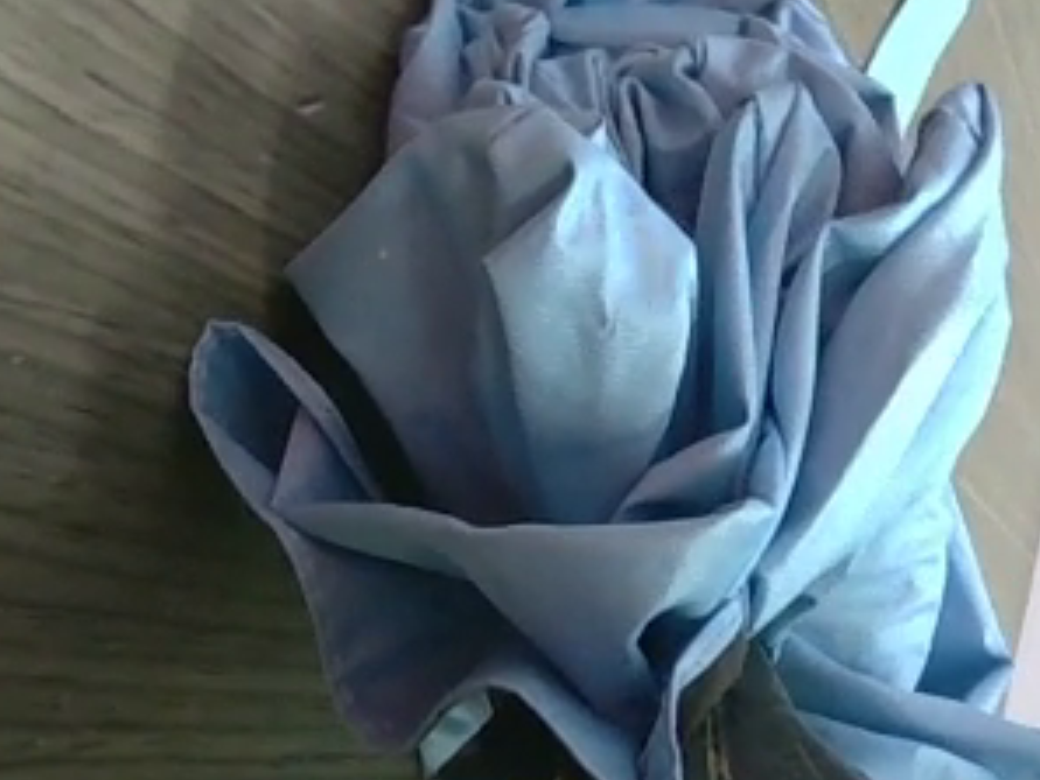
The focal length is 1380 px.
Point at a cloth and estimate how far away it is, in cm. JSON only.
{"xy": [656, 292], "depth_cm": 11.1}
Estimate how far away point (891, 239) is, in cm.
13.0
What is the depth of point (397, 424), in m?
0.118
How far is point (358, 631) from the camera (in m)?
0.114
